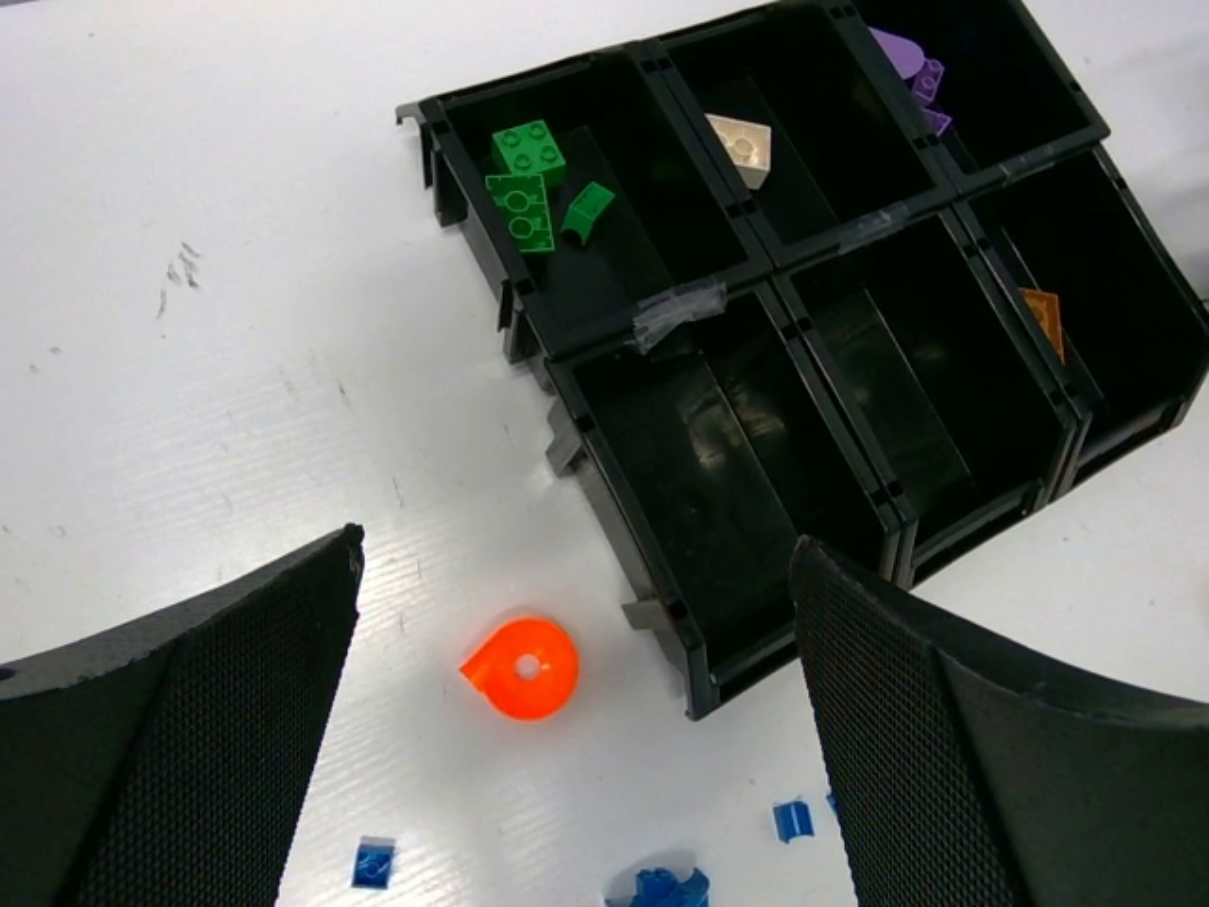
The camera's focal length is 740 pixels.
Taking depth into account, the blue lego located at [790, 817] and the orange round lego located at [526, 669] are 15.7 centimeters apart.
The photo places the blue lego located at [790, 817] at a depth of 37.6 centimeters.
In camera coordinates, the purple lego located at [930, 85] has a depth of 47.5 centimeters.
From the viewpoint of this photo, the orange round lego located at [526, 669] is 35.7 centimeters away.
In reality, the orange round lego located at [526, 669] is 4.7 centimeters wide.
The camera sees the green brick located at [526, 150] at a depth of 41.1 centimeters.
